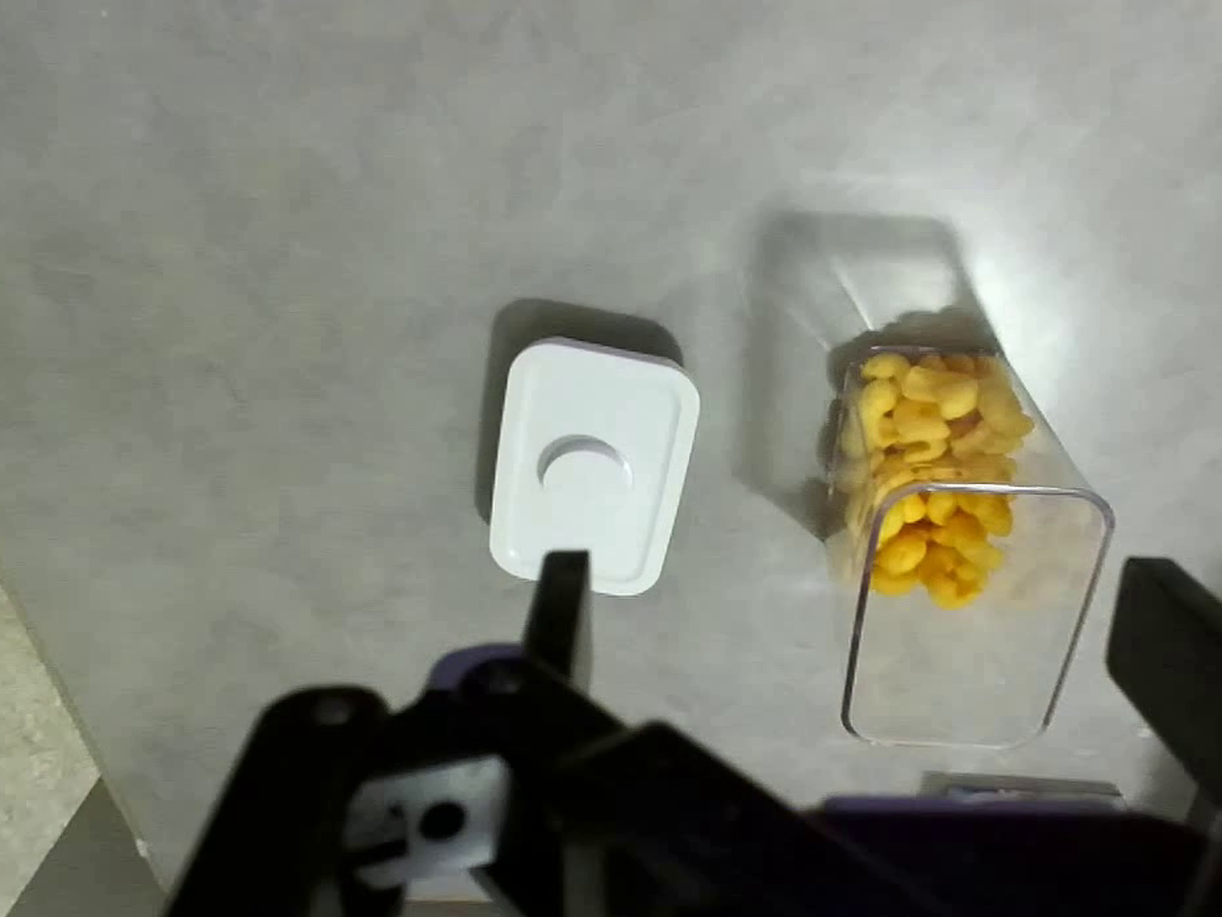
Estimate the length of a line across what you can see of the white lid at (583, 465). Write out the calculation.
True size ≈ 10.7 cm
Endpoints: (498, 449), (682, 484)
Size in pixels = √((682 − 498)² + (484 − 449)²) = 187 px
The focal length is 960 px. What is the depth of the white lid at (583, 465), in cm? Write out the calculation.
Distance from the camera = focal length × true size / size in pixels = 960 × 10.7 / 187 = 54.9 cm
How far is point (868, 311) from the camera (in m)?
0.523
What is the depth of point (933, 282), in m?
0.513
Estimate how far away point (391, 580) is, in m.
0.645
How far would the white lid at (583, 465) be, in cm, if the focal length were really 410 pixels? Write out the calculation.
Distance from the camera = focal length × true size / size in pixels = 410 × 10.7 / 187 = 23.5 cm
